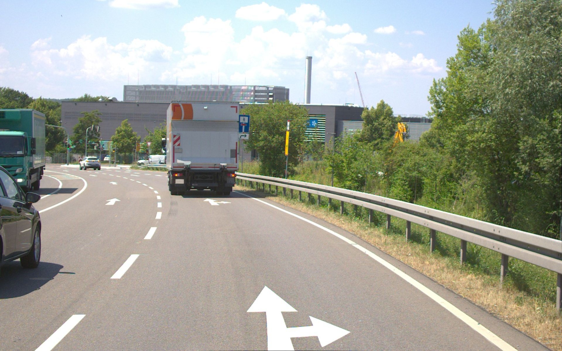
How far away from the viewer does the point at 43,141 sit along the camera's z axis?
137 feet

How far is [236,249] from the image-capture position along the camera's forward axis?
16.4 m

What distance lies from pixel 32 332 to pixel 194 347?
1610mm

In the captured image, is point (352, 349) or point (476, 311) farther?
point (476, 311)

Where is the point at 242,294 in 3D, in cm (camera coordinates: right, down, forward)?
(-41, 136, 1115)

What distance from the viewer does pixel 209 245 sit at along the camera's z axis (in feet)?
56.2

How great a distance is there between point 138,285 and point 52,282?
1093 millimetres

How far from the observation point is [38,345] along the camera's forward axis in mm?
8097

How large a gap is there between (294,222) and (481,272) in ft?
36.4

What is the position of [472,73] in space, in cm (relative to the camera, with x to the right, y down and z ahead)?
(780, -395, 4047)

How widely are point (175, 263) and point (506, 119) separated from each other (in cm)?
2637

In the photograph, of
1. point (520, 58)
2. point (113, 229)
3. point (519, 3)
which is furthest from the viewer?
point (519, 3)

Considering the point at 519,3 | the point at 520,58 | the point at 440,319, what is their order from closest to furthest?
the point at 440,319
the point at 520,58
the point at 519,3

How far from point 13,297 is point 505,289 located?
5.60 m

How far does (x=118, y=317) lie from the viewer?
9554 millimetres

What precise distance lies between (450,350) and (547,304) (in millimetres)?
2478

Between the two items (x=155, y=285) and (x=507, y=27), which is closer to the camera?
(x=155, y=285)

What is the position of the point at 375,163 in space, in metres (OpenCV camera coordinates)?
(6.76, -0.59, 70.35)

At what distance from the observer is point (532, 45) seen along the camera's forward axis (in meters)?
36.5

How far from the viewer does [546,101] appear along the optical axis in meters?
36.6

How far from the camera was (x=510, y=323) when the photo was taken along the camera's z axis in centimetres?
942

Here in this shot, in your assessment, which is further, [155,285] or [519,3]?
[519,3]

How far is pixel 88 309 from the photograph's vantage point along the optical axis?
10.0m
